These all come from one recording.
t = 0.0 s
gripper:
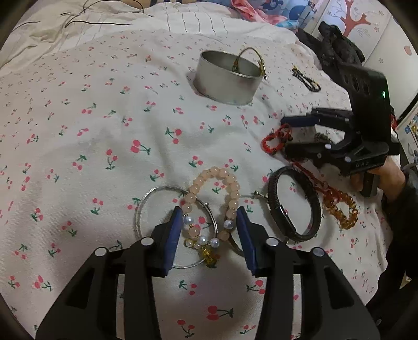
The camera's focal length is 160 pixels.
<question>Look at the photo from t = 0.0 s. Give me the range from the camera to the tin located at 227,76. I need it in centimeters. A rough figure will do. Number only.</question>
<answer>18</answer>
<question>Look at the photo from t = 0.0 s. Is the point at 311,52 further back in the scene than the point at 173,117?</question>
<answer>yep</answer>
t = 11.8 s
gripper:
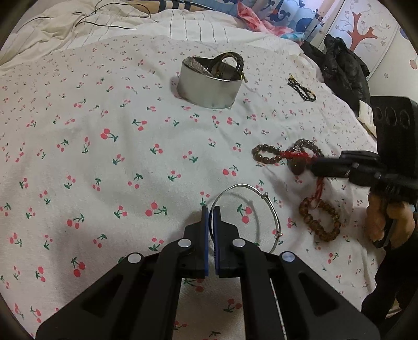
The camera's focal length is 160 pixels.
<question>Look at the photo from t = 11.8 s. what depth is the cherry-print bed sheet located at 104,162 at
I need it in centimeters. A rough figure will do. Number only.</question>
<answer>13</answer>
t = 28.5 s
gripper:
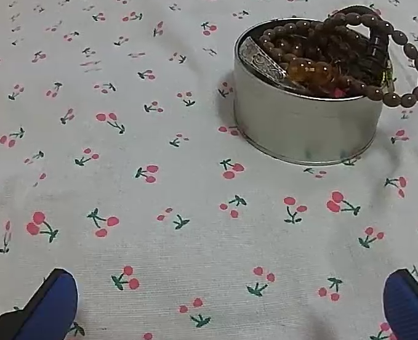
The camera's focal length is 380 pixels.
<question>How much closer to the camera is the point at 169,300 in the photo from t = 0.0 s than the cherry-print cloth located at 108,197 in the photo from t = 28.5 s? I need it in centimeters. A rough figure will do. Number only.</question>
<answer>11</answer>
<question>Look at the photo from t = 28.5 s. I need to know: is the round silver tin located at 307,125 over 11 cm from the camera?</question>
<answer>yep</answer>
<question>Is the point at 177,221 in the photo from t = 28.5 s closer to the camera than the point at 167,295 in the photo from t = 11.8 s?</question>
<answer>nope</answer>
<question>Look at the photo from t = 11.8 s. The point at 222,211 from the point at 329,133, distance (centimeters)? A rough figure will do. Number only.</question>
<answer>34</answer>
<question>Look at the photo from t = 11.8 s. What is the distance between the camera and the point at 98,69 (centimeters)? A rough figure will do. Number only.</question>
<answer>20</answer>
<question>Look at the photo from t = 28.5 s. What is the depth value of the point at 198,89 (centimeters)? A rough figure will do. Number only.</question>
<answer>26</answer>
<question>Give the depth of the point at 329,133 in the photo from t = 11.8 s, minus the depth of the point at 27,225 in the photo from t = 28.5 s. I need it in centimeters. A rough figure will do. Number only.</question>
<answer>11</answer>
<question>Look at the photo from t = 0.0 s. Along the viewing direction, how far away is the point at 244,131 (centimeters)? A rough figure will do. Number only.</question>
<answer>18</answer>
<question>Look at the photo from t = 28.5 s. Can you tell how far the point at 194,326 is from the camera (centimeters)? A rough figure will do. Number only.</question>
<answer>15</answer>
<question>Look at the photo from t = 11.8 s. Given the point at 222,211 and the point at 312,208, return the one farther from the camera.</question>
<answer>point at 312,208</answer>
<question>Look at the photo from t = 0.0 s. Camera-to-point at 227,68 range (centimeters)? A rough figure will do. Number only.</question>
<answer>24</answer>
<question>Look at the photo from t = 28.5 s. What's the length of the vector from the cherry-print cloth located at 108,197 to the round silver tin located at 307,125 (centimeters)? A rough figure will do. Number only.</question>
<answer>11</answer>
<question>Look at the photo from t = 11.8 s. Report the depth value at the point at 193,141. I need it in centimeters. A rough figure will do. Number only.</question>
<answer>16</answer>
